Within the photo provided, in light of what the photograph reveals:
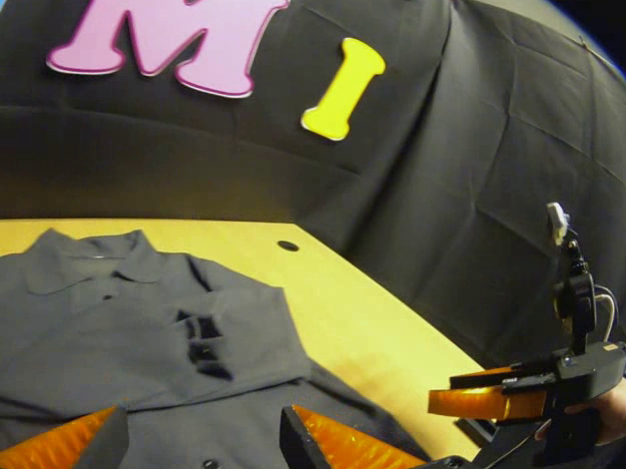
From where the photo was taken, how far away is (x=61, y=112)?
13.87 inches

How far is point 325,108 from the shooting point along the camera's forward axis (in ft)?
2.249

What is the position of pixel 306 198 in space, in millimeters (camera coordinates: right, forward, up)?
(-15, 845, 109)

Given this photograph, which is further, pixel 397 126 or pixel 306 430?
pixel 397 126

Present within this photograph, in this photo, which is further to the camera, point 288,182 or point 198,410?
point 288,182

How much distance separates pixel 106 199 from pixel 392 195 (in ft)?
2.404

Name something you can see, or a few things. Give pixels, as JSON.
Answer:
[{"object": "grey shirt", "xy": [128, 354]}]

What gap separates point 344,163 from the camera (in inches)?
33.26

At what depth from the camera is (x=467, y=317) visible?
93.0cm

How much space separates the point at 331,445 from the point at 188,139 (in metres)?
0.579

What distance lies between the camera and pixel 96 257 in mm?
410

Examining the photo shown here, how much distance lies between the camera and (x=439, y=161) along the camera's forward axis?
2.662 ft

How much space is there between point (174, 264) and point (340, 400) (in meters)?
0.362

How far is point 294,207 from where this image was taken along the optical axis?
842mm

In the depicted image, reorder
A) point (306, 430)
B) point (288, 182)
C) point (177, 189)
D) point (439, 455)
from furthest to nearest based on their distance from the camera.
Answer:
point (288, 182) > point (177, 189) > point (439, 455) > point (306, 430)

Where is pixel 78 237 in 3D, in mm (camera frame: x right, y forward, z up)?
(-396, 440, 3)

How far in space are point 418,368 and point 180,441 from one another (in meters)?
0.525

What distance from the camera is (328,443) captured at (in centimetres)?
9.5
